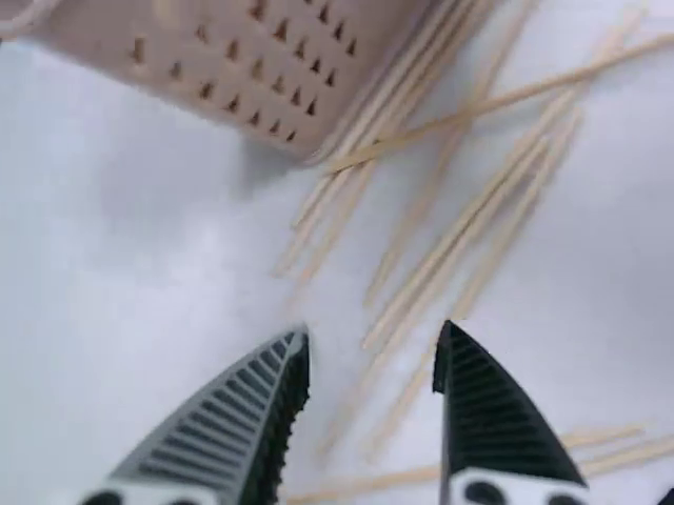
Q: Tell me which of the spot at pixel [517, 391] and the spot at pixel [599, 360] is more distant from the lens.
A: the spot at pixel [599, 360]
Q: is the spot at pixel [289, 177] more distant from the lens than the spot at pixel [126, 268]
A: No.
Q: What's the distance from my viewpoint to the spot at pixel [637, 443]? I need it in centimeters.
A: Maybe 19.3cm.
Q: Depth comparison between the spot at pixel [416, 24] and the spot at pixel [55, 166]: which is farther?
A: Probably the spot at pixel [55, 166].
